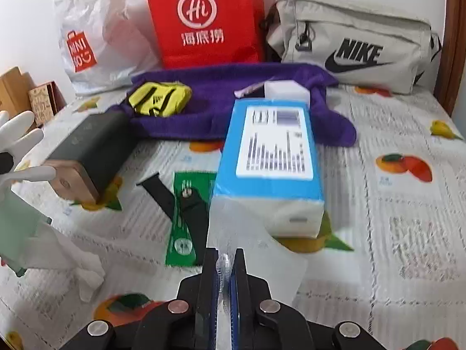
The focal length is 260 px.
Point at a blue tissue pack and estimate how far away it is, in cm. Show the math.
Pixel: (268, 168)
Edges: (220, 164), (319, 171)
Apparent size = sqrt((319 - 220)^2 + (171 - 164)^2) = 99 px
Physical size ≈ 8.5 cm
Depth = focal length * physical size / apparent size = 260 * 8.5 / 99 = 22.3 cm
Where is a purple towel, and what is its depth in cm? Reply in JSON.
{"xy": [205, 116], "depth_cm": 32.5}
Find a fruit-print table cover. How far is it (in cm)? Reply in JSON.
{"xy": [416, 261], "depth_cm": 18.4}
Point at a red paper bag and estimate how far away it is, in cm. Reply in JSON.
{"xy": [205, 3], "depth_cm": 41.3}
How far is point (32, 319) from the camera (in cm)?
18.1
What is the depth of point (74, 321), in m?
0.184
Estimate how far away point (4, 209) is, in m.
0.173
